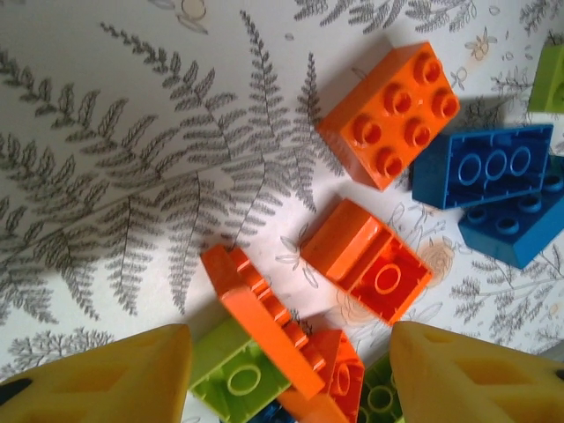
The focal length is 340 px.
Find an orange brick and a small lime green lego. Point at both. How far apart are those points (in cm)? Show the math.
Orange brick: at (376, 131), depth ≈ 12.2 cm
Small lime green lego: at (547, 94), depth ≈ 17.0 cm
Gap in the image plane ≈ 10.4 cm
Depth gap = 17.0 - 12.2 = 4.8 cm
Total distance = sqrt(gap in the image plane^2 + depth gap^2) = sqrt(10.4^2 + 4.8^2) = 11.5 cm
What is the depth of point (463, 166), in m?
0.150
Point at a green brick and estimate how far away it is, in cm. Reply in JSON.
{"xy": [233, 379], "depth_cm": 13.2}
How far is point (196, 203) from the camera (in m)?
0.126
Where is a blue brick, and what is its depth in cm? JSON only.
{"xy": [474, 167], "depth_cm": 14.9}
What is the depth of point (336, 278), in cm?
13.6
